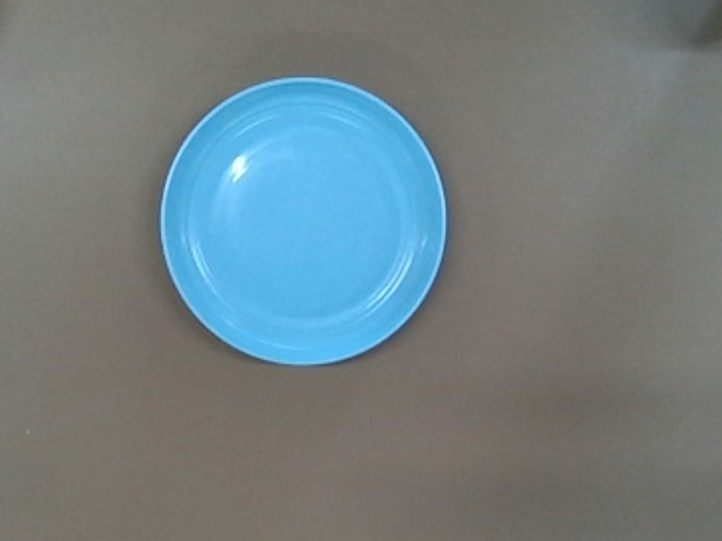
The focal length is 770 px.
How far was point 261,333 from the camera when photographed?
556mm

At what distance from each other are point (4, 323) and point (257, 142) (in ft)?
0.76

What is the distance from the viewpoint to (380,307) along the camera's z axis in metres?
0.56

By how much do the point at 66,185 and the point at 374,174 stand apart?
223 millimetres

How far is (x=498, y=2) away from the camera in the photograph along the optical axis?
561mm

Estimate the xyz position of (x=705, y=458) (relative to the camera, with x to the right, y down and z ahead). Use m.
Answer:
(0.262, 0.145, 0.595)

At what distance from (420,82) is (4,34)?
0.30m

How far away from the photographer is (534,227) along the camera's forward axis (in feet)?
1.88

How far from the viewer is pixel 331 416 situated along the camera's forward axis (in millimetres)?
575

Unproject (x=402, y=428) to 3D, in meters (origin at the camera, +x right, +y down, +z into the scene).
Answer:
(0.031, 0.120, 0.579)

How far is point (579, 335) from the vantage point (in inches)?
22.91

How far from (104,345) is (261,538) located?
19.1 centimetres

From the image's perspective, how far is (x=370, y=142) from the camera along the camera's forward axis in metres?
0.55

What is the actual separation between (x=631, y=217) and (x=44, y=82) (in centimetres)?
43.3

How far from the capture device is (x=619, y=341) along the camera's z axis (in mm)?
584

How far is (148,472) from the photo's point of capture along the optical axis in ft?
1.87

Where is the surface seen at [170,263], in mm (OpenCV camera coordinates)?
(-134, -4, 535)

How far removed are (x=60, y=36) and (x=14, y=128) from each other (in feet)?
0.24
